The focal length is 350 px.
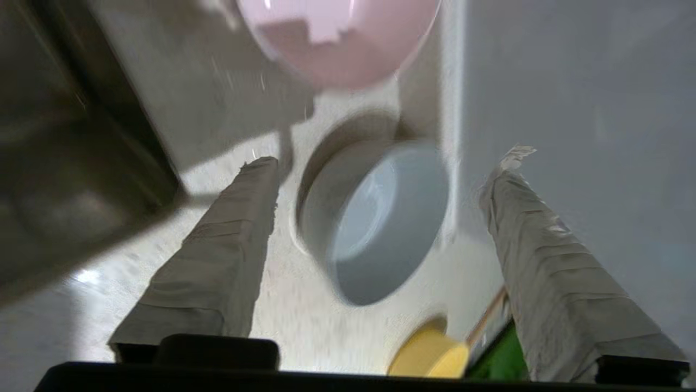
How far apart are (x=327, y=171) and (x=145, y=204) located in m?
0.107

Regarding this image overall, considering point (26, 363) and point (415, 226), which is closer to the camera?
point (26, 363)

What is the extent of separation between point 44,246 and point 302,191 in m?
0.137

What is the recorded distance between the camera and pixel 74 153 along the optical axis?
6.80 inches

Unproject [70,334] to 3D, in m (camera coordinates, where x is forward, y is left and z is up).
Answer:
(0.177, 0.141, -0.070)

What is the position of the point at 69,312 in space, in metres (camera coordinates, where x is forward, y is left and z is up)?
(0.175, 0.140, -0.058)

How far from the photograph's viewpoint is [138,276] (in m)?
0.188

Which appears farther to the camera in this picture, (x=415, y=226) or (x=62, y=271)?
(x=415, y=226)

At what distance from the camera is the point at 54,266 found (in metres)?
0.169

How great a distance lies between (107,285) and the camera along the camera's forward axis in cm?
18.2

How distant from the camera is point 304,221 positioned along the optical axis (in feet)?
0.780

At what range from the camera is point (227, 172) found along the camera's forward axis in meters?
0.203

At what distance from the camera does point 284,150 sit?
221 mm

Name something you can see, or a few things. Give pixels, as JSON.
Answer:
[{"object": "pale blue-grey round bowl", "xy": [375, 218]}, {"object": "pale pink round bowl", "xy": [336, 44]}, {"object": "tabletop", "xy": [293, 316]}]

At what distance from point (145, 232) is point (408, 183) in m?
0.189

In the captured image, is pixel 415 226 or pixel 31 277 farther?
pixel 415 226

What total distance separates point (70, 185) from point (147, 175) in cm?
3.4

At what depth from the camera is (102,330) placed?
0.612ft
